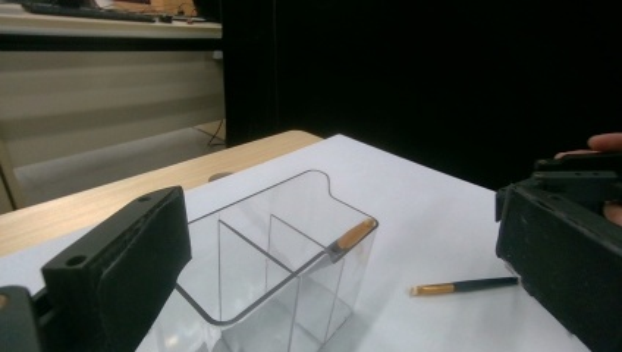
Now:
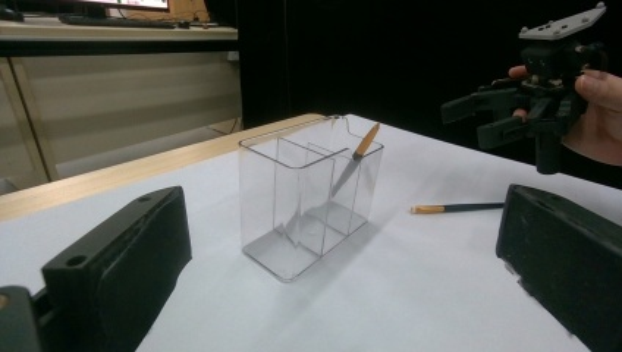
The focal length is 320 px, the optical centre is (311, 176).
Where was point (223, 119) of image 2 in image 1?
[208, 120]
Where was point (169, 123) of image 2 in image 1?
[147, 125]
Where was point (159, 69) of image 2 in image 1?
[136, 66]
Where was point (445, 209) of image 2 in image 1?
[454, 287]
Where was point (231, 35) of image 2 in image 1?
[215, 33]
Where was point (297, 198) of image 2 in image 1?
out of view
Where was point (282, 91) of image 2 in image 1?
[269, 94]
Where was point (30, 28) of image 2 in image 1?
out of view
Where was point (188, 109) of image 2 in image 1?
[169, 109]
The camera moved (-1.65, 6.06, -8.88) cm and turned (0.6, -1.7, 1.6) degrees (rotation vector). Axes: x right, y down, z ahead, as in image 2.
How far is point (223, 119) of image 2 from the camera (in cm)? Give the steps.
Same point in image 1: (208, 120)
Lens distortion: small
With the camera's turn undone = (208, 120) rotated by (-0.6, 1.7, -1.6) degrees = (217, 127)
Parallax in y = 127 - 119 = 8 px, too small to triangulate
Depth ≈ 195.0 cm
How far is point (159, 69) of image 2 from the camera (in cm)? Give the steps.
Same point in image 1: (136, 66)
Lens distortion: small
With the camera's turn undone = (136, 66) rotated by (-0.6, 1.7, -1.6) degrees = (146, 76)
Parallax in x = 146 - 159 = -13 px
Pixels from centre = 146 - 311 = -165 px
Depth = (focal length * move right - pixels from centre * move ahead) / parallax = (320 * (-1.65) - (-165) * (-8.88)) / (-13) = (-528 - 1465.2) / (-13) = -1993.2 / (-13) = 153.3 cm
